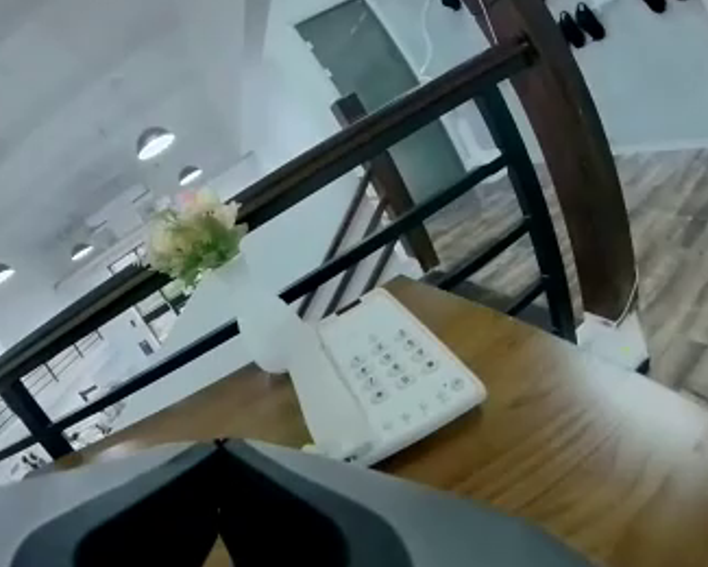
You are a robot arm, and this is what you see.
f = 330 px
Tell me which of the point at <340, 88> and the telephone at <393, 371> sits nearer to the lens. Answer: The telephone at <393, 371>.
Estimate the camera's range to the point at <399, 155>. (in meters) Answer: 3.904 m.
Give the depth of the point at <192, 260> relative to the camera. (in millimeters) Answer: 497 mm.
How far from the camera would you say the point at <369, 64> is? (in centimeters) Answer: 362.1 cm.
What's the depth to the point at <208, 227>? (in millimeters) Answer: 497 mm.
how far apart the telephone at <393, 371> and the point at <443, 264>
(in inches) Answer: 110.5 in.
